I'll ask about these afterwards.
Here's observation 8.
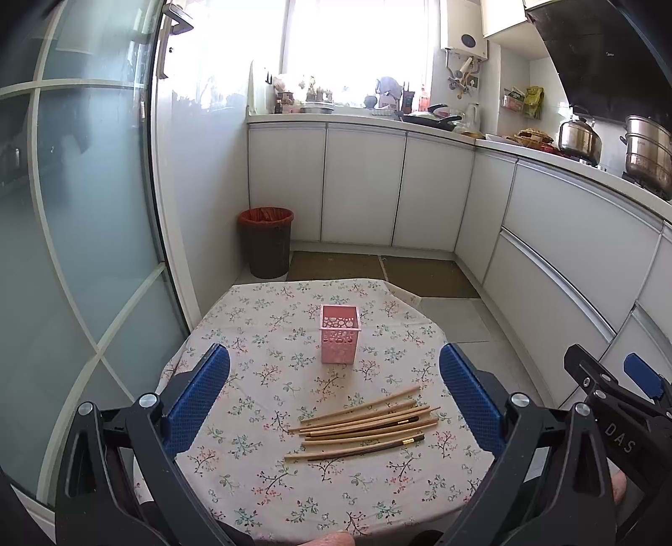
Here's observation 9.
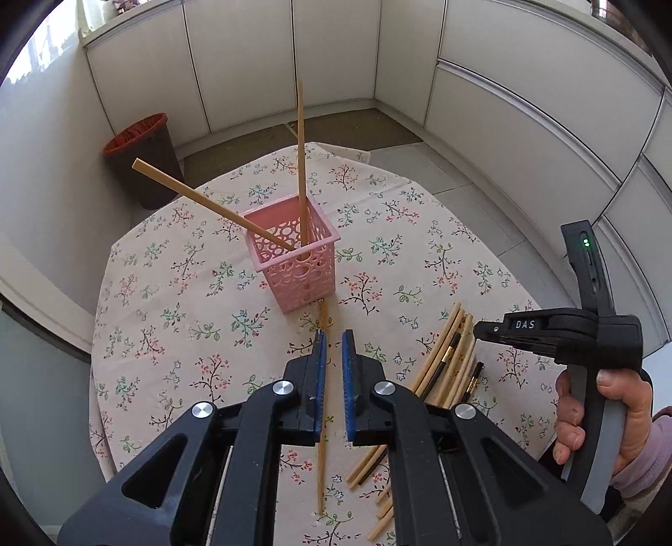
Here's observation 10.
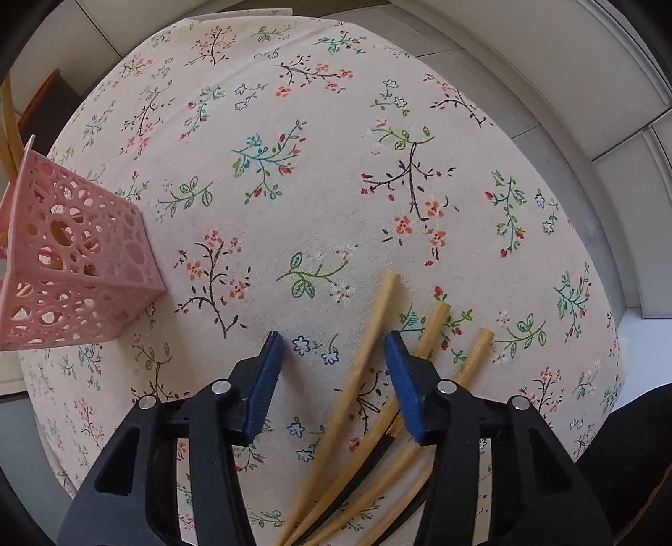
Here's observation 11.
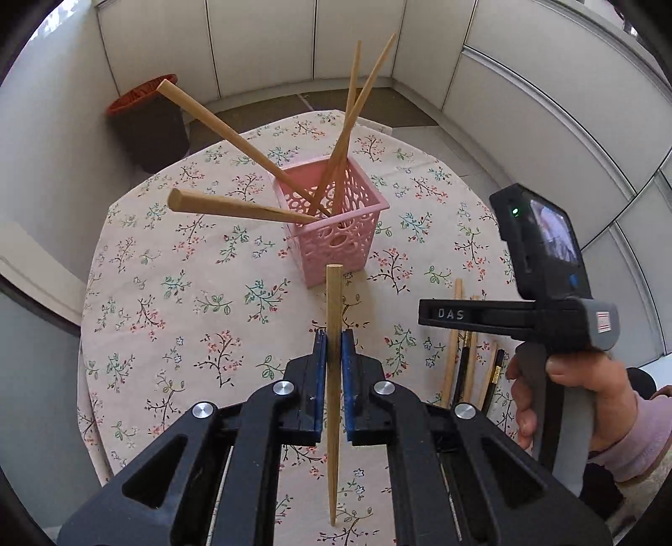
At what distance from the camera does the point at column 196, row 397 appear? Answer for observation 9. 23.4 centimeters.
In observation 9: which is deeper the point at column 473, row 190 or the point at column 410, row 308 The point at column 473, row 190 is further away.
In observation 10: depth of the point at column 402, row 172 It's roughly 13.0 centimeters from the lens.
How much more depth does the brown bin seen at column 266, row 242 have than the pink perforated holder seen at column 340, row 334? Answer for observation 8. Just about 66.9 centimeters.
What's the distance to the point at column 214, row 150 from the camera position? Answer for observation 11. Around 34.6 centimeters.
